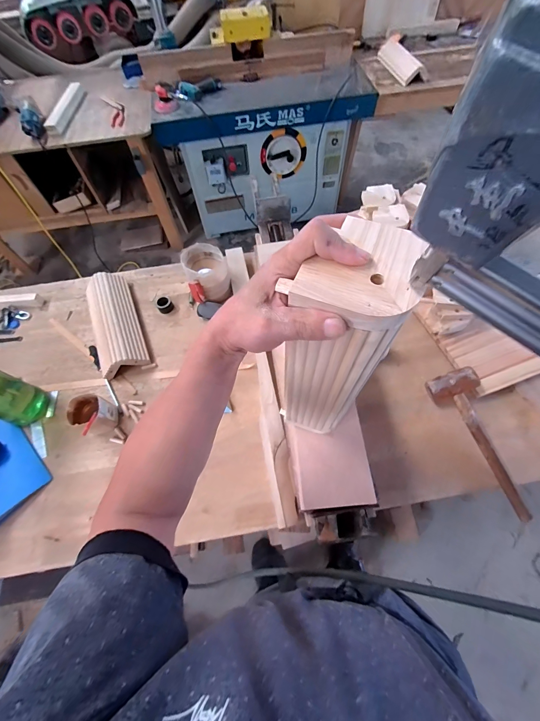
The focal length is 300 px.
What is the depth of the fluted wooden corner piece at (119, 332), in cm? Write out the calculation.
Edge pixels: (101, 272), (126, 365)
Physical size ≈ 27.6 cm
Size in pixels = √((126 - 101)² + (365 - 272)²) = 96 px
Distance = focal length × physical size / size in pixels = 300 × 27.6 / 96 = 86.2 cm
